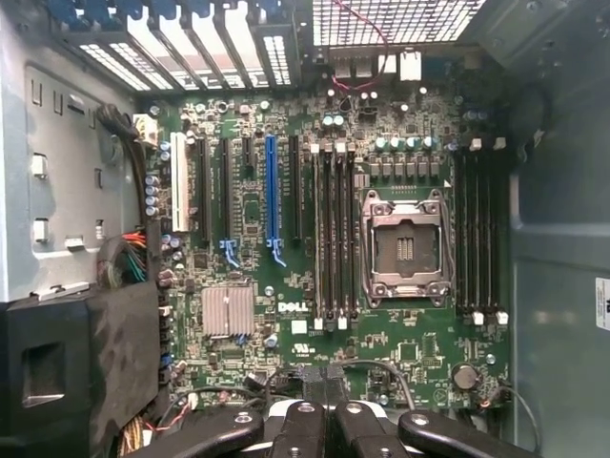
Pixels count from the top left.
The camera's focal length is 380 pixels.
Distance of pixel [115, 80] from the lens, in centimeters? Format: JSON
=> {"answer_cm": 30.5}
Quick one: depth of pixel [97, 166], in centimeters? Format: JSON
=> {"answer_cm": 28.5}
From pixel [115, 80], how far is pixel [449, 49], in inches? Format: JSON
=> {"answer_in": 10.8}
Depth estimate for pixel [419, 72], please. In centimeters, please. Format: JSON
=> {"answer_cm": 30.5}
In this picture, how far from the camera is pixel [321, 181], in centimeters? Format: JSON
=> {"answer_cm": 33.8}
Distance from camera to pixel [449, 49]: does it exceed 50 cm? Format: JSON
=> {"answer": false}
